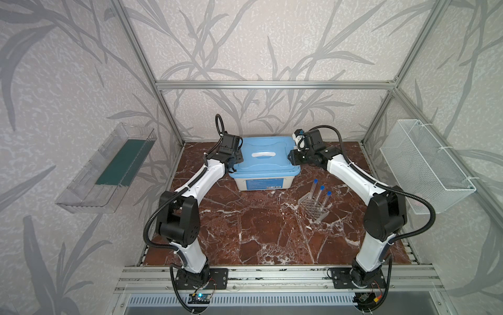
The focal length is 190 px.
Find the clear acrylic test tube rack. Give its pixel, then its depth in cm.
(315, 212), 90.7 cm
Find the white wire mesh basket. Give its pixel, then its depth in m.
(432, 177), 0.636 m
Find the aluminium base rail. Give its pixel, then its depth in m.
(146, 279), 0.766 m
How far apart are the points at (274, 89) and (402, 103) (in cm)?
62.0
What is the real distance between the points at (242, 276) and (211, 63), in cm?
93.8
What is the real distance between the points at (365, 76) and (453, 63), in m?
0.324
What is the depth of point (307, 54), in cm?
87.8
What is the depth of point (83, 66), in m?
0.609
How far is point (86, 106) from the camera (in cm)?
61.7
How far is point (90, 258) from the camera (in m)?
0.634
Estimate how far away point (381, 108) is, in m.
1.069
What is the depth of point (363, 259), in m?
0.631
